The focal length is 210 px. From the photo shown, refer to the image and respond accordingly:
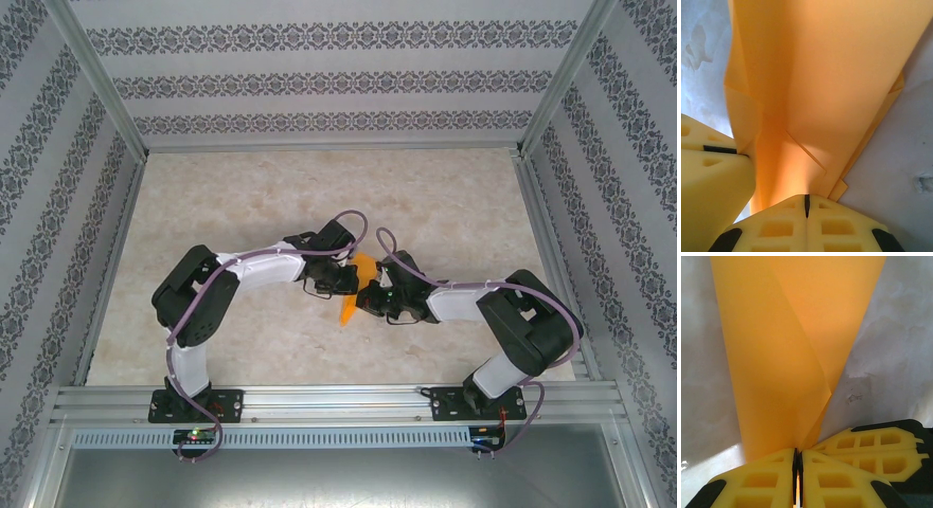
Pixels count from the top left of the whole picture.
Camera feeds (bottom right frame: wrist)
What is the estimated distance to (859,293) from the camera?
0.382ft

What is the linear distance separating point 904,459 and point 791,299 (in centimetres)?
9.0

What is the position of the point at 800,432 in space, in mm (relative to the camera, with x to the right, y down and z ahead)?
(-4, 28, 115)

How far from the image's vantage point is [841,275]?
0.108m

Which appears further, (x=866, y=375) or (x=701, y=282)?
(x=866, y=375)

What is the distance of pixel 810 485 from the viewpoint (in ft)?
0.202

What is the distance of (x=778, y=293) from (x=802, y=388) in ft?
0.156

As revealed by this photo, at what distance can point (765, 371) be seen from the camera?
0.096m

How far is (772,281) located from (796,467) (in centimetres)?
8.1

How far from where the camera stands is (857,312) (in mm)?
119

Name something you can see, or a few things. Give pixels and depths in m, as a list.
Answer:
- paper (784,351): 0.098 m

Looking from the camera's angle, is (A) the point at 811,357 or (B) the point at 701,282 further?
(A) the point at 811,357

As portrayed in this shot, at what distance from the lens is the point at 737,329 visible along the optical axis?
86mm

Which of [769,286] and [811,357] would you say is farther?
[811,357]

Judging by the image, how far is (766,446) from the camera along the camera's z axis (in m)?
0.104

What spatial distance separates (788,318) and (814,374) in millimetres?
33

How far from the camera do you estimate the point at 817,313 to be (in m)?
0.106

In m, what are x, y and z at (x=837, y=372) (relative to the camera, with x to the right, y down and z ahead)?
(0.018, -0.006, 0.123)
